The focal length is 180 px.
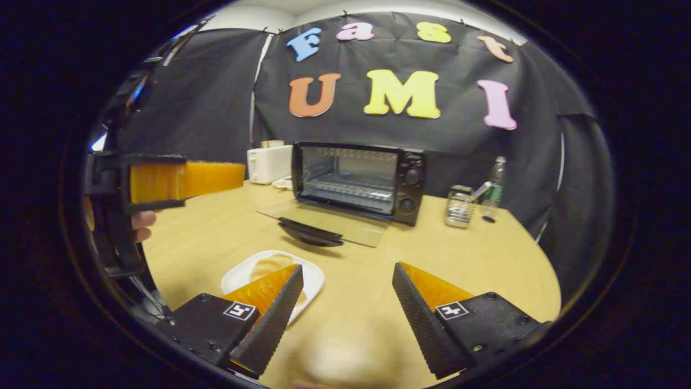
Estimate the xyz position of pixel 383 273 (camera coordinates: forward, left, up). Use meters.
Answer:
(0.264, -0.063, -0.148)

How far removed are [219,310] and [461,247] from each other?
44.1 centimetres

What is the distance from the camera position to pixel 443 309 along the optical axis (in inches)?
2.48

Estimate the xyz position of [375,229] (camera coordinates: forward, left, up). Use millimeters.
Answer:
(408, -71, -93)

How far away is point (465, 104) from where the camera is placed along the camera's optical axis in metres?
0.580

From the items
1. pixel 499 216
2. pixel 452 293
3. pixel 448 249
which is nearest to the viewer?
pixel 452 293

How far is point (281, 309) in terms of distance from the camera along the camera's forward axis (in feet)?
0.268

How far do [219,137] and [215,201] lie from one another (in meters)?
0.637

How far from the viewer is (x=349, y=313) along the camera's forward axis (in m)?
0.182

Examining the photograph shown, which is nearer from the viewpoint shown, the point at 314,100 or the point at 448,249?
the point at 448,249

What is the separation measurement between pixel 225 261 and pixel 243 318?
0.869 feet

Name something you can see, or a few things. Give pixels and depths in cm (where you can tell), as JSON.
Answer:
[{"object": "plate", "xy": [314, 277], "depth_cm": 23.9}, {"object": "oven", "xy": [359, 180]}]

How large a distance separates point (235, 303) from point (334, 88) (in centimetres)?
99.7

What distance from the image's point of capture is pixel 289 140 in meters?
0.932

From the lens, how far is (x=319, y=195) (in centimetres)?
52.0

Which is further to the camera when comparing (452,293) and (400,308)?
(400,308)

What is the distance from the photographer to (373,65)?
67.9 cm

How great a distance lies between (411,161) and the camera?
1.235ft
